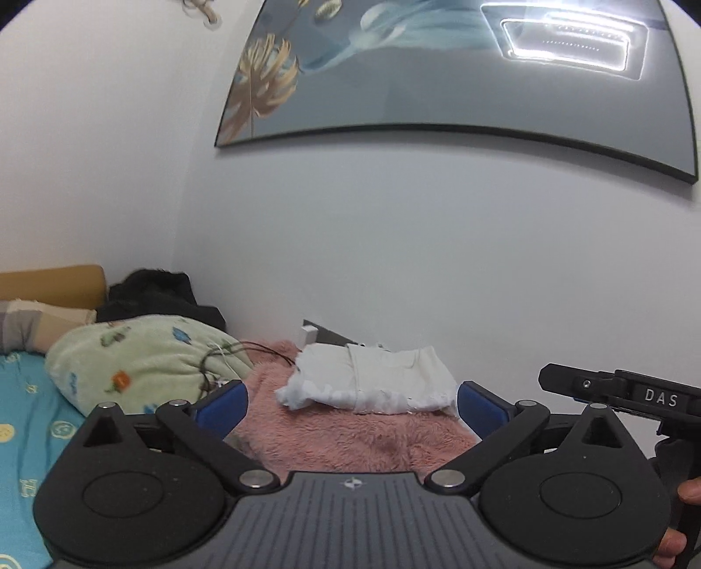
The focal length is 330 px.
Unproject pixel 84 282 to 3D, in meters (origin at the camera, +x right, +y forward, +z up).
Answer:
(-1.169, 1.059, 0.105)

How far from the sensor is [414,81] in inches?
24.42

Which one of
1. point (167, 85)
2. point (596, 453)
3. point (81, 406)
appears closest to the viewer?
point (596, 453)

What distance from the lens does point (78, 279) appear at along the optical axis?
3.404 feet

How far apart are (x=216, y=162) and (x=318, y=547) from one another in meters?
1.341

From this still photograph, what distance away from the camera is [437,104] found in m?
0.599

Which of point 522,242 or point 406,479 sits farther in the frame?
point 522,242

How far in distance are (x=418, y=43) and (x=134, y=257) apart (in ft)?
4.684

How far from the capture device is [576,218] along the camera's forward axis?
19.48 inches

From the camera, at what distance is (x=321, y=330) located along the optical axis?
2.846 feet

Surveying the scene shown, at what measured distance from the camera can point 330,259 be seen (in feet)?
2.737

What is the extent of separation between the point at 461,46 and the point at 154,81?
136.6 cm

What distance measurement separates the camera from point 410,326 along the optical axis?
0.720 meters

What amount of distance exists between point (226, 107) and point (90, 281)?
0.937 m

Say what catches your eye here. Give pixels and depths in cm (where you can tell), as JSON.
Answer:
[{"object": "turquoise sheet", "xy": [26, 420]}, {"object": "black garment", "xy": [154, 293], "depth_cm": 104.6}, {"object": "green patterned quilt", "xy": [145, 359], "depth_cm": 59.3}, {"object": "pink fluffy blanket", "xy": [351, 433]}, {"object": "folded white garment", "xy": [373, 379]}]

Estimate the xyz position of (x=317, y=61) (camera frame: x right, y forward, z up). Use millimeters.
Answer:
(-107, 764, 726)

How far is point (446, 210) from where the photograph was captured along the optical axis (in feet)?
2.140

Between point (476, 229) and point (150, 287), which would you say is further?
point (150, 287)
